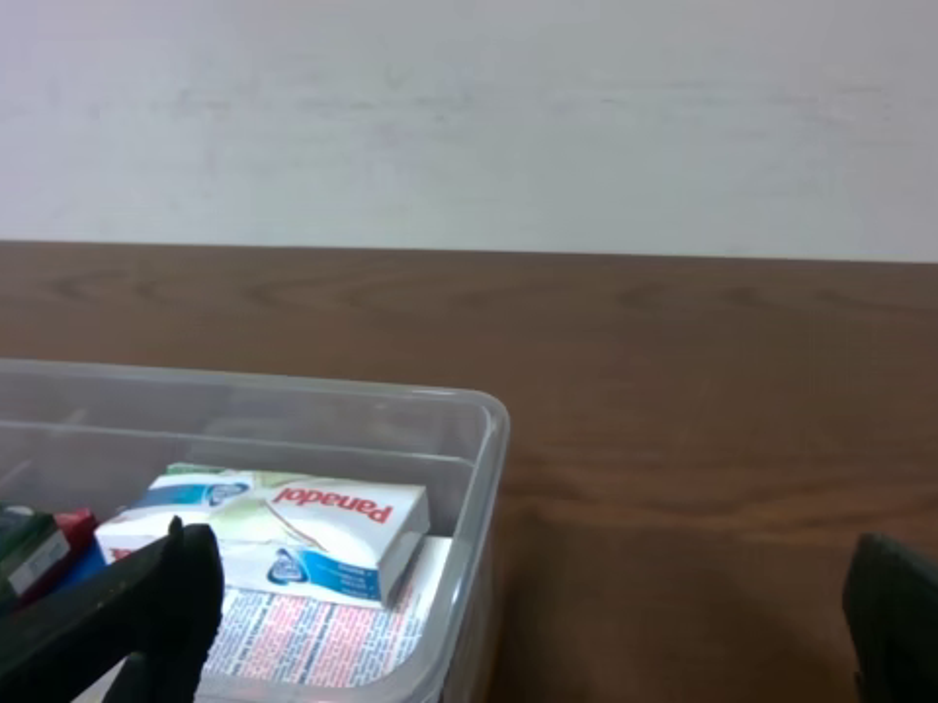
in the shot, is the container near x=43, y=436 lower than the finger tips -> no
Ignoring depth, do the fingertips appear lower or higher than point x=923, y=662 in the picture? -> higher
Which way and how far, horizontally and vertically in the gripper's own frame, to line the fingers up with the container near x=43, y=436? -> 229mm left, then 88mm down
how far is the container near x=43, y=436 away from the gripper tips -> 302mm
